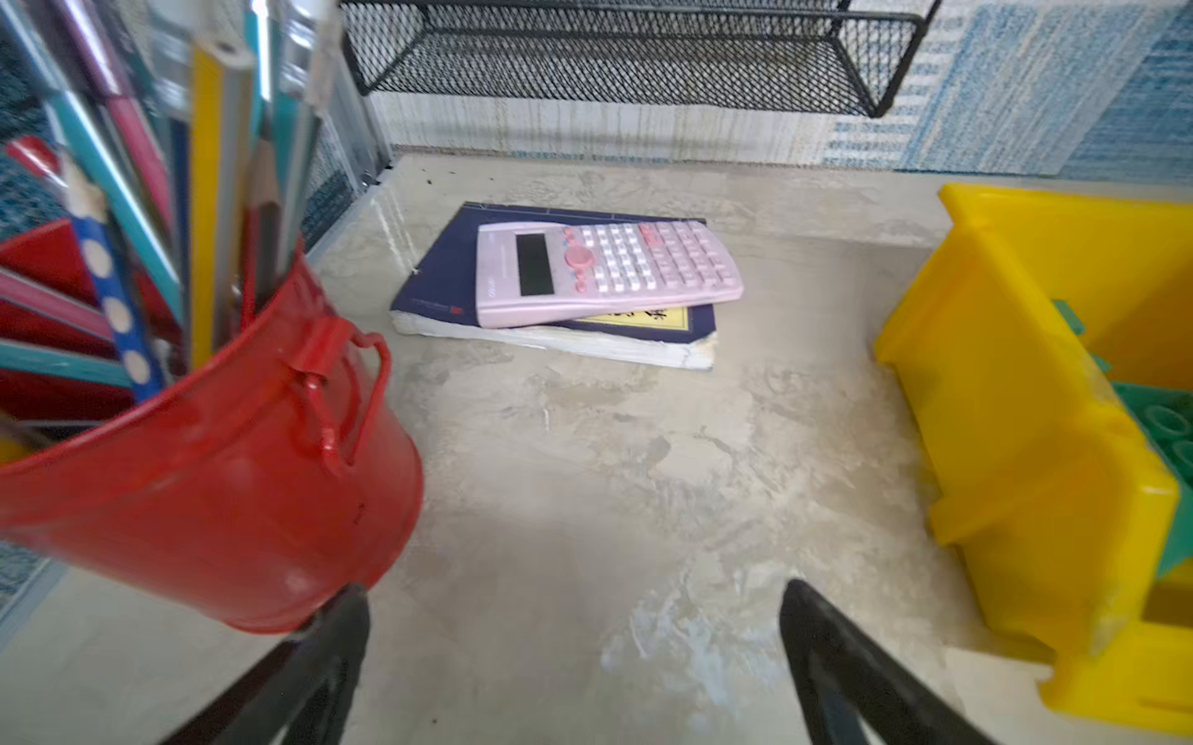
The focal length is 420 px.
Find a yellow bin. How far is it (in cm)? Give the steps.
Pixel: (1007, 399)
Opposite edges: (1033, 190), (1033, 659)
Size in the image = 659 − 190 = 469 px
Real size ≈ 17.1 cm
Depth = focal length × real size / size in the image = 420 × 17.1 / 469 = 15.3 cm
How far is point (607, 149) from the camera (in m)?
0.403
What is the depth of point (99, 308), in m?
0.122
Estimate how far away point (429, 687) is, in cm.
14.4
